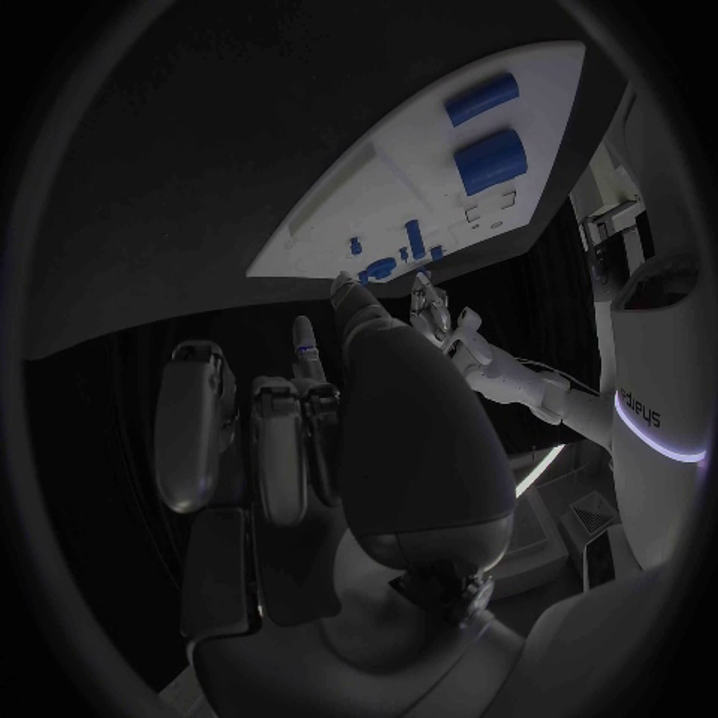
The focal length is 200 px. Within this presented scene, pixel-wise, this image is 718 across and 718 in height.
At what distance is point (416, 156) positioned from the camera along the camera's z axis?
5.33 inches

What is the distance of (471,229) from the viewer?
0.288 meters

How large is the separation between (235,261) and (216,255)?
0.102 feet

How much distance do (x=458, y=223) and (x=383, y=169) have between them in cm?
20.5

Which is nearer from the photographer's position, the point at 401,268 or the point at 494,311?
the point at 401,268

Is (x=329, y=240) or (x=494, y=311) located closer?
(x=329, y=240)

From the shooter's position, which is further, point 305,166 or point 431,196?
point 431,196

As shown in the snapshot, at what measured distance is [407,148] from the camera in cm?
12.7

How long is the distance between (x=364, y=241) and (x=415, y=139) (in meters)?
0.128

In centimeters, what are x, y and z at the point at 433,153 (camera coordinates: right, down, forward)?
(6.9, -14.3, 13.3)

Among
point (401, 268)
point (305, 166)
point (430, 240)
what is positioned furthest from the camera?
point (401, 268)

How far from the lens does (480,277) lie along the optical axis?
1037mm

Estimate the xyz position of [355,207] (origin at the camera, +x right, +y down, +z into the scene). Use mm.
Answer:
(2, -113, 169)

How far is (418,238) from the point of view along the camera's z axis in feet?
0.715

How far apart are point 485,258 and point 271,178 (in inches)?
25.49

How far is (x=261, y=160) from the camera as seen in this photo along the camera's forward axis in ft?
0.368

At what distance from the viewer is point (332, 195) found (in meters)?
0.144

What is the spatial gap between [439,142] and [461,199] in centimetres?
10.7

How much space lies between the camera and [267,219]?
17.5 centimetres

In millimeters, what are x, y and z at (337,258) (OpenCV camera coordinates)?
(-26, -127, 305)

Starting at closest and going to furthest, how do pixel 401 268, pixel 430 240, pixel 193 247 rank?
pixel 193 247
pixel 430 240
pixel 401 268

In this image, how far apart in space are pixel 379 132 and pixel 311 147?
1.98 inches

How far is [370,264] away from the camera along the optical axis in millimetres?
371
